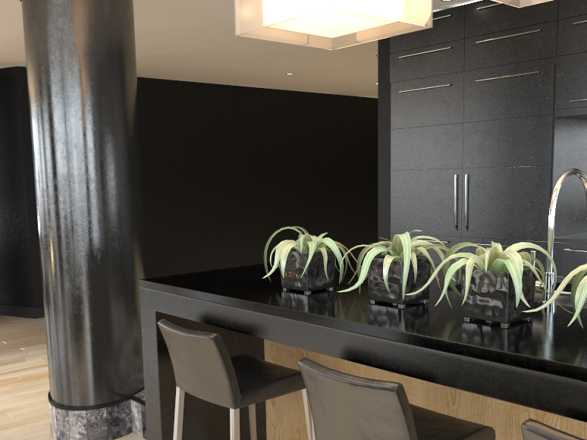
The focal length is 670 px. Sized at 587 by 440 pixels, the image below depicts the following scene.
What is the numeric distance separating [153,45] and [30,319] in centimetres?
329

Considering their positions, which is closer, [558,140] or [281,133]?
[558,140]

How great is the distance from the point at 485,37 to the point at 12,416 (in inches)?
166

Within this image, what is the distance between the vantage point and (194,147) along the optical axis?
28.6 ft

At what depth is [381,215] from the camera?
588 cm

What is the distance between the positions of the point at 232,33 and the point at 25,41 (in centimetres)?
248

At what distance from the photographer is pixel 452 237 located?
5.33 meters

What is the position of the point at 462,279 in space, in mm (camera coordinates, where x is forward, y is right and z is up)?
(1911, 478, -170)

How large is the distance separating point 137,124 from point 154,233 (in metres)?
4.39

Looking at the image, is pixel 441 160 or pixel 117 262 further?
pixel 441 160

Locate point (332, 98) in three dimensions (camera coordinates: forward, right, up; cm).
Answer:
(1037, 59, 183)

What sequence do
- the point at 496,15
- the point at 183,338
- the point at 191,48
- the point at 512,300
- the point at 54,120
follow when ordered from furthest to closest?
the point at 191,48 > the point at 496,15 > the point at 54,120 > the point at 183,338 > the point at 512,300

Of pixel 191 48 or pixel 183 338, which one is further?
pixel 191 48

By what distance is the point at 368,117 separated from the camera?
1094 centimetres

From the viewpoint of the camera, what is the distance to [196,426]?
2.88 metres

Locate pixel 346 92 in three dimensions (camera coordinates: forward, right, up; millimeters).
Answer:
(10210, 791, 1892)

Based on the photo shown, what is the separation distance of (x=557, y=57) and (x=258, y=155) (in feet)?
17.3

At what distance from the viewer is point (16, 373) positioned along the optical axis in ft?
16.9

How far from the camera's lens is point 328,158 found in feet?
34.0

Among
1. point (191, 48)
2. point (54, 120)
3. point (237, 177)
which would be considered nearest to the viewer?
point (54, 120)

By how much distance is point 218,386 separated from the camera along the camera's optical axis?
233 cm

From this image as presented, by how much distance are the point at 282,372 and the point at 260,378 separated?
10cm

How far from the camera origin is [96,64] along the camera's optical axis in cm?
367
